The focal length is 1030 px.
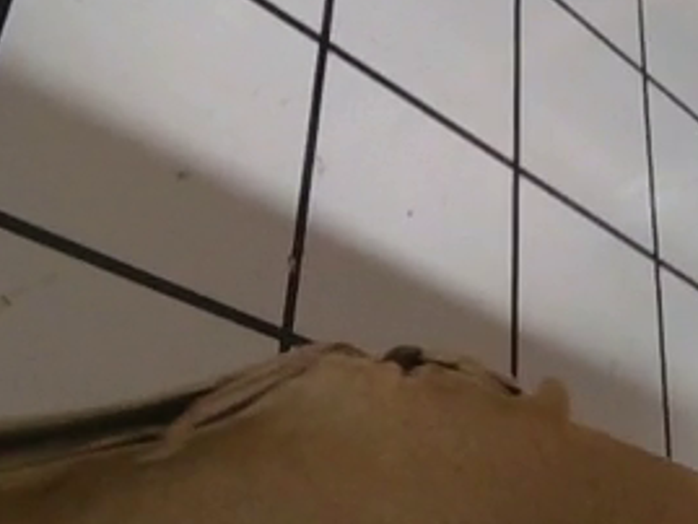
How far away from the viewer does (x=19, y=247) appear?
9.26 inches

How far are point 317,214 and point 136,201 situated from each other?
0.063m

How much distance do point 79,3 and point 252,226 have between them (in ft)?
0.246

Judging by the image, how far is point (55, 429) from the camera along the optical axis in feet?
0.746

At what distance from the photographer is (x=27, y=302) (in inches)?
9.17

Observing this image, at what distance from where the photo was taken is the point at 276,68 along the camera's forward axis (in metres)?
0.308

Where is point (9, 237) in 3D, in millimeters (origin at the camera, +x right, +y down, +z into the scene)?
(-76, -6, 234)

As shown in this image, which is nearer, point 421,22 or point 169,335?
point 169,335

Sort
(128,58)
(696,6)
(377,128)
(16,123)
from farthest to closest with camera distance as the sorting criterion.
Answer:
(696,6), (377,128), (128,58), (16,123)

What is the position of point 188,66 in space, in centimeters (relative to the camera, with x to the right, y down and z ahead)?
(-4.4, -5.5, 28.4)

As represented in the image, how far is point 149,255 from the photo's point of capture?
25.9 cm

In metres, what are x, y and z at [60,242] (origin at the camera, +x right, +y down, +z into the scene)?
(-0.067, -0.005, 0.243)

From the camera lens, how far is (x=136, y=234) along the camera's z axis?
0.848 feet

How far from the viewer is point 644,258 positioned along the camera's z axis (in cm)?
44.1

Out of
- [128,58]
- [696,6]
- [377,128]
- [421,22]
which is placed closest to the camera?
[128,58]

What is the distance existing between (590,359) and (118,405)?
0.207 meters

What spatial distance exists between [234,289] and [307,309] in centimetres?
2.6

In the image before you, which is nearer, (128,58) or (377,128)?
(128,58)

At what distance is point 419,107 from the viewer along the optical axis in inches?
13.94

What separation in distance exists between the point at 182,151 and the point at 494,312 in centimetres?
13.2

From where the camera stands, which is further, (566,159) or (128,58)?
(566,159)

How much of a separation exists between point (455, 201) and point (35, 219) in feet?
0.523

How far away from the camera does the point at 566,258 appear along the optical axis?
396 mm
